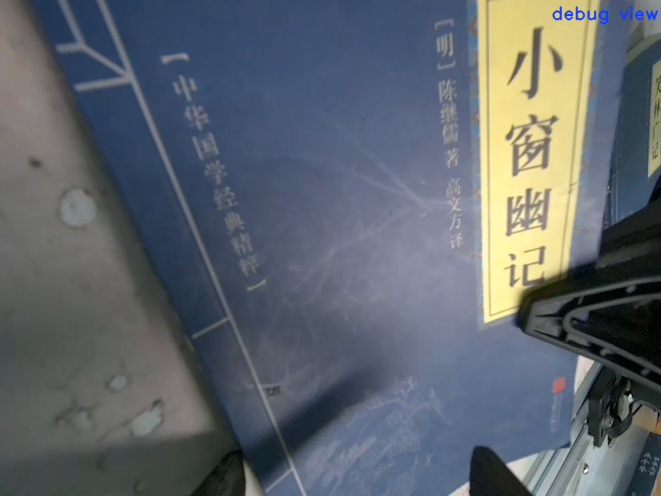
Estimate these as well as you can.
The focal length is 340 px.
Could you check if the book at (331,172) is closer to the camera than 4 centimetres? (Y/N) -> N
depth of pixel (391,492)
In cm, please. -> approximately 12.5 centimetres
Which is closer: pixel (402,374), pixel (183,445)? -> pixel (183,445)
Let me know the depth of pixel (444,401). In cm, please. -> approximately 11.8 centimetres
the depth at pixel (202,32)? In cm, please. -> approximately 6.8 centimetres
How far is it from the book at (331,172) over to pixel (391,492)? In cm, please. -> approximately 11.5 centimetres
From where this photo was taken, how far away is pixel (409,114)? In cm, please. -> approximately 8.3 centimetres
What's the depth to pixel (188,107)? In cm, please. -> approximately 7.1 centimetres
